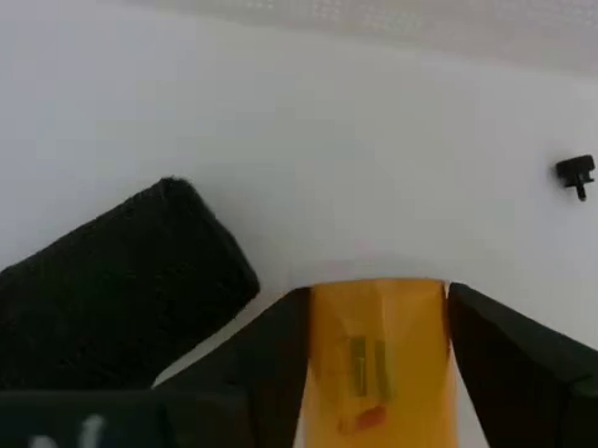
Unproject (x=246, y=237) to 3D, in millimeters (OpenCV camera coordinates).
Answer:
(-14, 4, 113)

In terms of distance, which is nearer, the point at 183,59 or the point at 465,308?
the point at 465,308

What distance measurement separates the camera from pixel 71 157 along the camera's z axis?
112 mm

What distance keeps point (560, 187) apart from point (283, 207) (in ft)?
0.279

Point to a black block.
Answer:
[85,305]

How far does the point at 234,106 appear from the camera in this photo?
0.114 m

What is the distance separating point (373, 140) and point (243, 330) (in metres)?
0.066

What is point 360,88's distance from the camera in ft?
0.380

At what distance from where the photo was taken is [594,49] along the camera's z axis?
0.117 metres

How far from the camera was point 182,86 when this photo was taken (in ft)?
0.373

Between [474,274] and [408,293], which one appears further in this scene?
[474,274]

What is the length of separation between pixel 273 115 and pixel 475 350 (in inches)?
3.14

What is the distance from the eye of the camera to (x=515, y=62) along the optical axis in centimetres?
11.9

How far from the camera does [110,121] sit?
112 millimetres

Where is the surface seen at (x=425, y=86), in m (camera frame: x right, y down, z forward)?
(0.038, -0.041, 0.117)

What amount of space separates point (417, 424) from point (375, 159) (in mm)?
69

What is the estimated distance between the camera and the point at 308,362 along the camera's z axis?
0.312 ft
